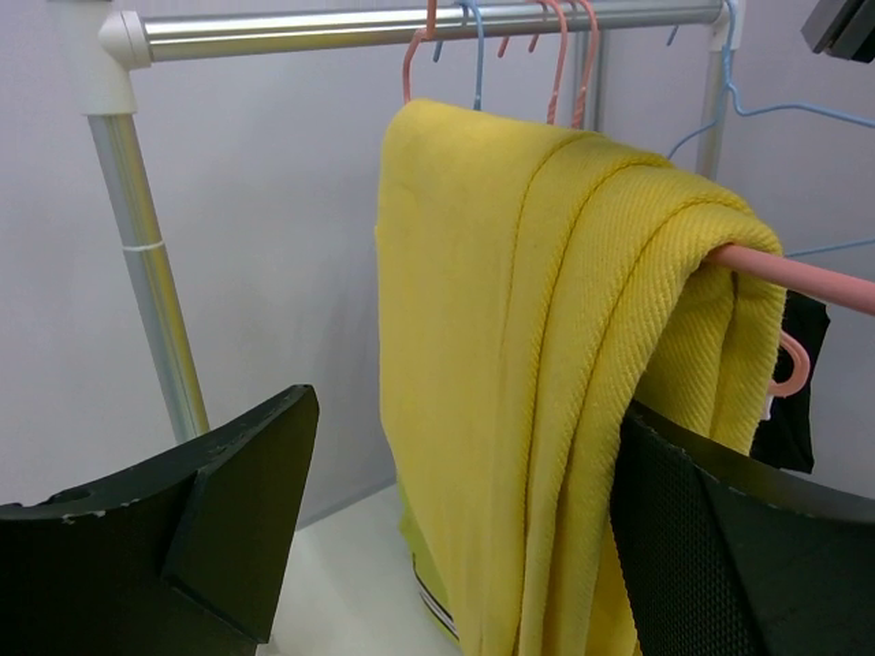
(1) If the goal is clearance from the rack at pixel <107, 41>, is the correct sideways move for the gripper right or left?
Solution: right
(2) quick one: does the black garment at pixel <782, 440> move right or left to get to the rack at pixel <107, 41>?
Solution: left
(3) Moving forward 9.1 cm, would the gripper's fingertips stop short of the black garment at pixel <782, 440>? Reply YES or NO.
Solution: YES
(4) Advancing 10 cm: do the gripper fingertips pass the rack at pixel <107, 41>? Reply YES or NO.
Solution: NO
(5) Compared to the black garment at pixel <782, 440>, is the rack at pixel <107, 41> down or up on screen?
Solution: up
